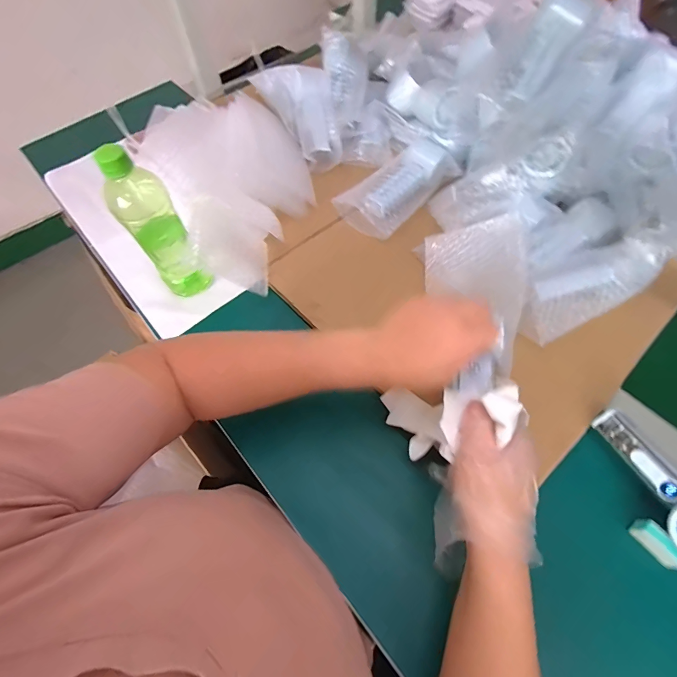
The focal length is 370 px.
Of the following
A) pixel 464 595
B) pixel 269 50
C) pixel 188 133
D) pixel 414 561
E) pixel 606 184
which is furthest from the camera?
pixel 269 50

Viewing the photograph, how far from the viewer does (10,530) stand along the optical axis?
174 millimetres

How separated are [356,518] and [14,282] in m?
1.611

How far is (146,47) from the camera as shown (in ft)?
2.318

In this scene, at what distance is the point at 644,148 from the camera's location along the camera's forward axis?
48.8cm

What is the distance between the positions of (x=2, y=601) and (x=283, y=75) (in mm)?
756

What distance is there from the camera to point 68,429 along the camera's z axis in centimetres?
23.9

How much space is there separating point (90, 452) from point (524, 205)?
0.556 metres

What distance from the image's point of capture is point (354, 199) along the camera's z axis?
0.564 m

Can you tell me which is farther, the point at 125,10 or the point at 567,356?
the point at 125,10

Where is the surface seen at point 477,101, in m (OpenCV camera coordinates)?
(0.207, -0.352, 0.543)

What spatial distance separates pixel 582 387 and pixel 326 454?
0.991 ft

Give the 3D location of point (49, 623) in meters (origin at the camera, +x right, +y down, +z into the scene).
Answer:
(-0.131, 0.129, 0.166)

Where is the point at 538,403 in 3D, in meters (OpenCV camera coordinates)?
(0.219, 0.071, 0.401)

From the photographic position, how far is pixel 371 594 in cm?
35.5

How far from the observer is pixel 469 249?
17.83 inches

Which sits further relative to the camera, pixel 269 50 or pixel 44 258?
pixel 44 258

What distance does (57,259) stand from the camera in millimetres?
1422

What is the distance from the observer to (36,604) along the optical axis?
167 mm

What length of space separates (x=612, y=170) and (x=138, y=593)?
68.4cm

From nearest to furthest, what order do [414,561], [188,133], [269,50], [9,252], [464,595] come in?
[464,595] → [414,561] → [188,133] → [269,50] → [9,252]

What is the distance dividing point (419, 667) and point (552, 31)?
0.759m

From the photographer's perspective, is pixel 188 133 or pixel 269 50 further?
pixel 269 50
